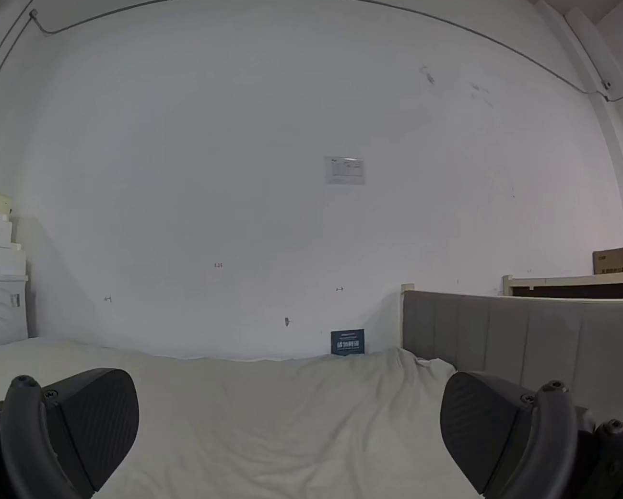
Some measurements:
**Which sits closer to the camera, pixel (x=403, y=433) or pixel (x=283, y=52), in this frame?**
Pixel (x=403, y=433).

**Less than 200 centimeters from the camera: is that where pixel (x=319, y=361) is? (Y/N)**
Y.

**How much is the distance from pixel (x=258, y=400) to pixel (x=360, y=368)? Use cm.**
45.7 centimeters.

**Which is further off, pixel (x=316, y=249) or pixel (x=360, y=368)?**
Pixel (x=316, y=249).

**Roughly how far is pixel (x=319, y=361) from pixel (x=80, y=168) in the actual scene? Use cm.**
175.1 centimeters.

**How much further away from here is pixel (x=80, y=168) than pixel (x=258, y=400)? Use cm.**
46.2 centimeters.

